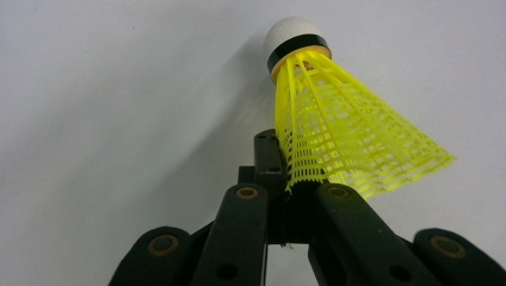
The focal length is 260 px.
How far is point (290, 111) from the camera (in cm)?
9.1
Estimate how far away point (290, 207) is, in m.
0.083
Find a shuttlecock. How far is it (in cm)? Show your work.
Position in the image: (352, 145)
Edge pixels: (287, 172), (367, 88)
Size in the image = √((367 − 287)² + (172 − 88)²) = 116 px
Physical size ≈ 4.0 cm
Depth = focal length × physical size ÷ size in the image = 260 × 4.0 ÷ 116 = 9.0 cm
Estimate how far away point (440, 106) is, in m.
0.145
